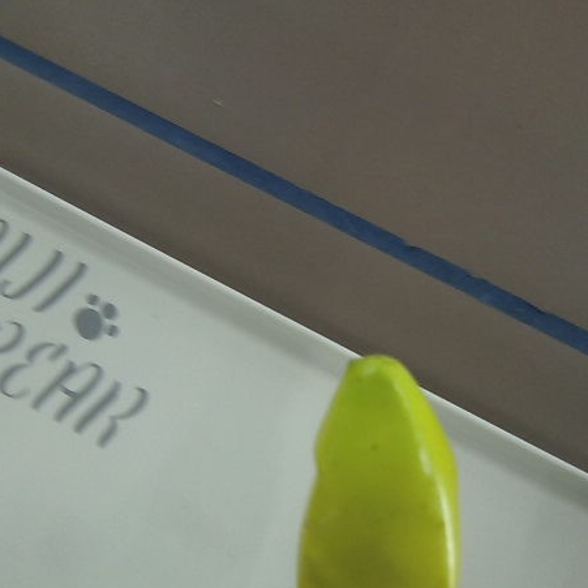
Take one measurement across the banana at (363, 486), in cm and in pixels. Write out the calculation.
Real size: about 3.3 cm
Edge pixels: (313, 486), (455, 486)
Apparent size = 455 - 313 = 142 px
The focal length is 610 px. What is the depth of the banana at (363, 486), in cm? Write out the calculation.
Distance = focal length * real size / apparent size = 610 * 3.3 / 142 = 14.2 cm
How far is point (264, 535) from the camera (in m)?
0.251
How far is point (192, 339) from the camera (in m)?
0.266
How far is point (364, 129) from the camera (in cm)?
28.8
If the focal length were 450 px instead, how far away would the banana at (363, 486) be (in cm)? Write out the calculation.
Distance = focal length * real size / apparent size = 450 * 3.3 / 142 = 10.5 cm
